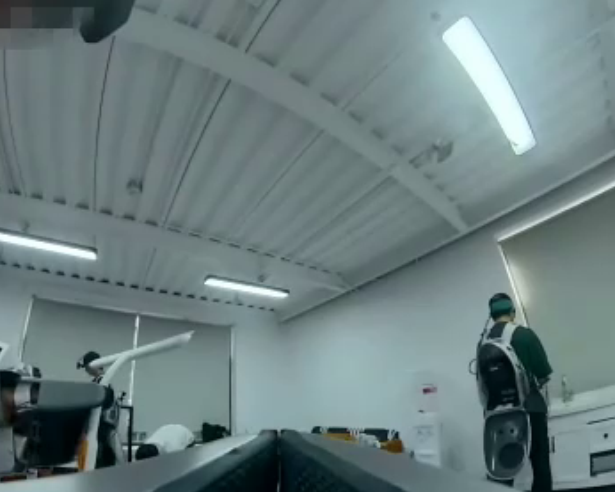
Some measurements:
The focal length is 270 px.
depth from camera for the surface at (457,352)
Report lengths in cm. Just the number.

271.9

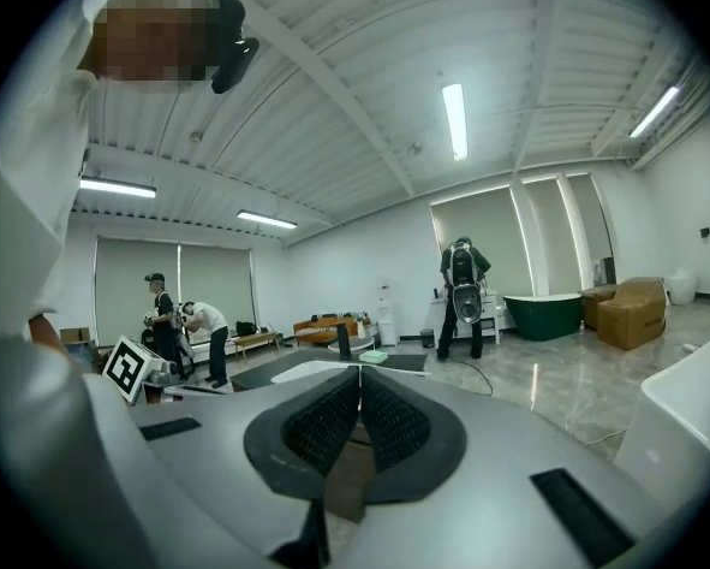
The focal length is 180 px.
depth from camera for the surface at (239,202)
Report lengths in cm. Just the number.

283.3

